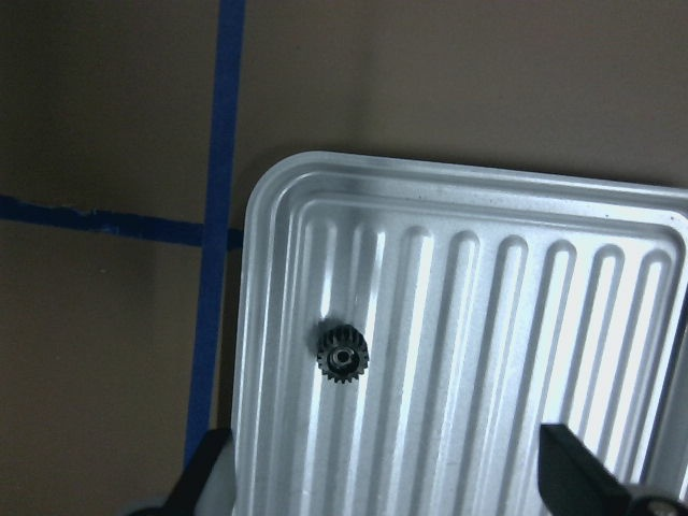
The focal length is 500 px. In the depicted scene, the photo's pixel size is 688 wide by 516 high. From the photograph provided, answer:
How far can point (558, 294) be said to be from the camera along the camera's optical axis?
213mm

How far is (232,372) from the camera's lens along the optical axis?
0.22 metres

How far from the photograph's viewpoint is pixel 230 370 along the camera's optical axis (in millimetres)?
222

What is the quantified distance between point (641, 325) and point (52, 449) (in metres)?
0.27

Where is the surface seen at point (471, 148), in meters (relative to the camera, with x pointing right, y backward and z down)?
(0.051, -0.204, -0.045)

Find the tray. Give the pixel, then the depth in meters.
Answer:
[430,176], 0.202 meters

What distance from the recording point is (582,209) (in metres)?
0.21

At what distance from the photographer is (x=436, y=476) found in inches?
8.99

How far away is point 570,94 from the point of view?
0.20 metres

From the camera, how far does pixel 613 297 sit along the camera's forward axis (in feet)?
0.70

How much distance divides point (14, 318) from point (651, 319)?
276mm

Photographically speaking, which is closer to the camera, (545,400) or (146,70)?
(146,70)

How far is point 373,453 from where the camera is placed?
22.6 centimetres

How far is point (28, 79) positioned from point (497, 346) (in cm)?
22.3

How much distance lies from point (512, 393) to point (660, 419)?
0.225 ft

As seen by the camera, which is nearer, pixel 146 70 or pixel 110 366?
pixel 146 70

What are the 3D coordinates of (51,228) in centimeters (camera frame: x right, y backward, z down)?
(-12.5, -21.0, -1.3)
